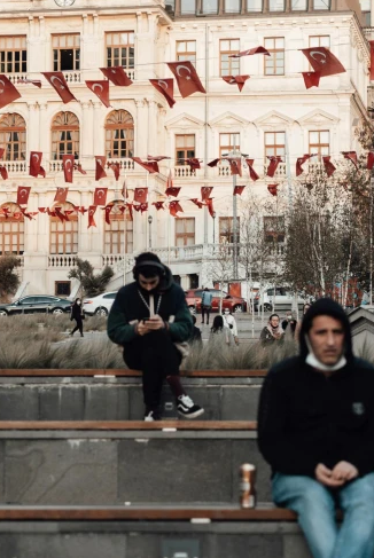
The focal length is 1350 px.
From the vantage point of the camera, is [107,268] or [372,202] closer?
[372,202]

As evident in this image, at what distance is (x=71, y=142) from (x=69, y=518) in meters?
71.6

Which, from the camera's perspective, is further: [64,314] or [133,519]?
[64,314]

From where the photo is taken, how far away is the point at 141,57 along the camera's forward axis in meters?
76.6

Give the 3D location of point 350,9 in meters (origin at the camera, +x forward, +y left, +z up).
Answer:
(78.91, -9.51, 15.69)

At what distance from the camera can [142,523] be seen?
6.07 metres

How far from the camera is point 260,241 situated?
58.6 metres

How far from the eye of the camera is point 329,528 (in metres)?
5.73

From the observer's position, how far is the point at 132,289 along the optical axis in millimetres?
9400

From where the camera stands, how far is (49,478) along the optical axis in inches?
308

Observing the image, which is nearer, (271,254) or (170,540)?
(170,540)

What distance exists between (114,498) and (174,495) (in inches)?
14.0

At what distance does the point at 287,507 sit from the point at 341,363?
2.23 feet

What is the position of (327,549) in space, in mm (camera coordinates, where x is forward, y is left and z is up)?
(5679, -587, -1132)

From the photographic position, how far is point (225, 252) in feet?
220

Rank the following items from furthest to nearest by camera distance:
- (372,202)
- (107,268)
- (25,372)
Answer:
(107,268), (372,202), (25,372)

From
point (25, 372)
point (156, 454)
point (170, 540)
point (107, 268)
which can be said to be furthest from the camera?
point (107, 268)

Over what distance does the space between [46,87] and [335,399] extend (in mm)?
72284

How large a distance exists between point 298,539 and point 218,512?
0.38 meters

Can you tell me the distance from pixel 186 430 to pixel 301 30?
72888 millimetres

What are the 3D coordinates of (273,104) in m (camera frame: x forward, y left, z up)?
(78.34, -5.01, 10.08)

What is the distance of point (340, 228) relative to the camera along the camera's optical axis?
47.8m

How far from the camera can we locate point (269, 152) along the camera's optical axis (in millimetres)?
78033
